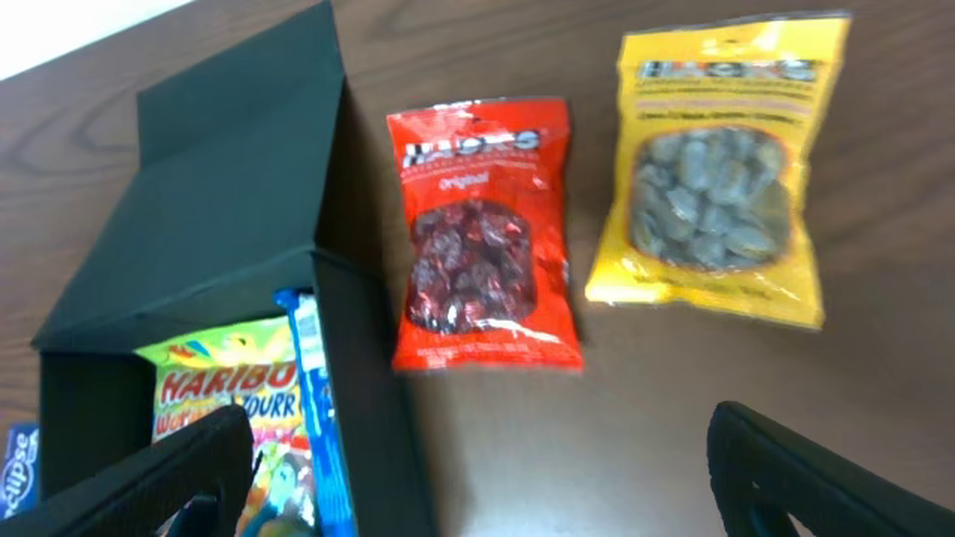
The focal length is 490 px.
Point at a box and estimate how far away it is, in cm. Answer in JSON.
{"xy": [206, 239], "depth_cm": 29.3}
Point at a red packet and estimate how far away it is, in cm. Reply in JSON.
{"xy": [479, 148], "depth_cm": 29.8}
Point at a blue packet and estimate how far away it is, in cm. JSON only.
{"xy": [333, 497], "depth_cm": 25.6}
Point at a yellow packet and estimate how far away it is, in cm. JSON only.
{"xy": [727, 81], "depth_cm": 26.2}
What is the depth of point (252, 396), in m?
0.303
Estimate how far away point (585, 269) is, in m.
0.289
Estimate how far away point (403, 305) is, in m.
0.287
